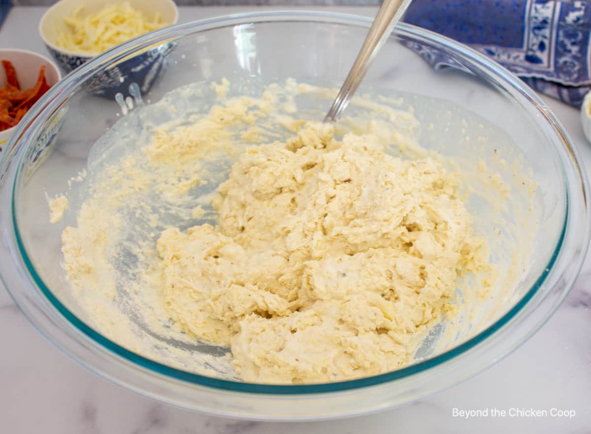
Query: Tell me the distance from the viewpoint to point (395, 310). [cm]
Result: About 35.2 cm
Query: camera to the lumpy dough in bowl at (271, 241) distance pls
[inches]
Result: About 15.3 in
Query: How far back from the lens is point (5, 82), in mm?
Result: About 456 mm
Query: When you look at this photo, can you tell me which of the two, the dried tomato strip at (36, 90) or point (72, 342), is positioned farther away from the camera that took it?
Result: The dried tomato strip at (36, 90)
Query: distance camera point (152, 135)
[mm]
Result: About 417 mm
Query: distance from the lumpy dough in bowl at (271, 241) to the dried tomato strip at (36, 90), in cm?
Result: About 16.1 cm
